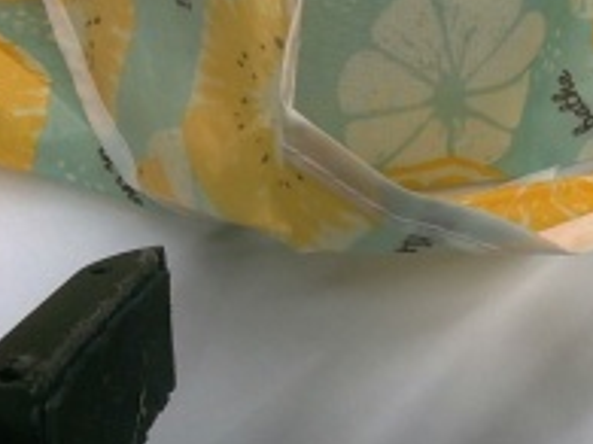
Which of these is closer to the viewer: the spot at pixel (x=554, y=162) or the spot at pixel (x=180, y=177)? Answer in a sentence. It looks like the spot at pixel (x=180, y=177) is nearer.
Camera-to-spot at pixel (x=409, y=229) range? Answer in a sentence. Its depth is about 90 millimeters.
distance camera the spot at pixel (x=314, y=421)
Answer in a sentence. That's 130 millimeters.
